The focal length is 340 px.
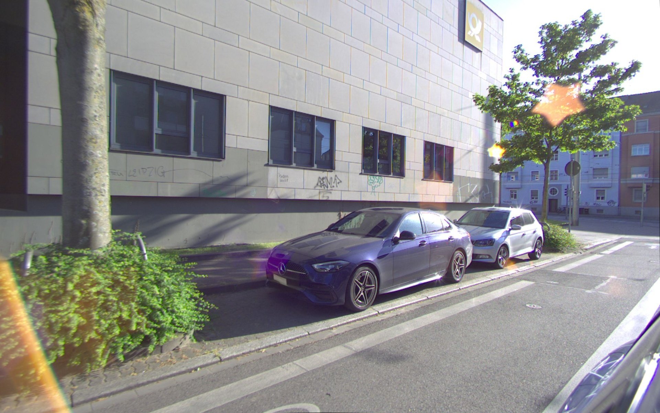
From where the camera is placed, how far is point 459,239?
672 cm

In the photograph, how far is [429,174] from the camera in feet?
50.4

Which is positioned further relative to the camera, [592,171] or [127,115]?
[592,171]

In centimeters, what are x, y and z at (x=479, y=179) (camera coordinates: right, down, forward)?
(816, -116, 1807)

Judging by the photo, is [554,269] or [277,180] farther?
[277,180]

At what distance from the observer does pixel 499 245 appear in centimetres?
840

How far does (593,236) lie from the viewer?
15.3 metres

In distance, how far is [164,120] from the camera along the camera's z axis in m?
8.09

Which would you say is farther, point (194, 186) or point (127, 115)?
point (194, 186)

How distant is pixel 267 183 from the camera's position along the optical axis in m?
9.81

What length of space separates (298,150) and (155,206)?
4403 mm

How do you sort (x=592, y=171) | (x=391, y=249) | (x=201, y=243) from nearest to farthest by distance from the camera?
(x=391, y=249), (x=201, y=243), (x=592, y=171)

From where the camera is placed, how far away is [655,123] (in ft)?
166

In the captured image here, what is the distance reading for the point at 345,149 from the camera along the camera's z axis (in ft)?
38.5

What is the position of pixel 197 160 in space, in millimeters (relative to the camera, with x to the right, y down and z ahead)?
(-3202, -1000, 8497)

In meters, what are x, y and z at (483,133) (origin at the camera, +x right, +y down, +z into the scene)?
(8.49, -3.59, 18.32)

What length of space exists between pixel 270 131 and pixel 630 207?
213 feet

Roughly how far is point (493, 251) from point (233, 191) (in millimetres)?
6740

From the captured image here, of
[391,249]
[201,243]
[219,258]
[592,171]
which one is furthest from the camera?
[592,171]

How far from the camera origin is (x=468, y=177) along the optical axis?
17.4m

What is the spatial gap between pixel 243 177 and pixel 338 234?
15.1ft

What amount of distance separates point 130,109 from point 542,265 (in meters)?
10.7

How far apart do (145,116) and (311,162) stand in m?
4.85
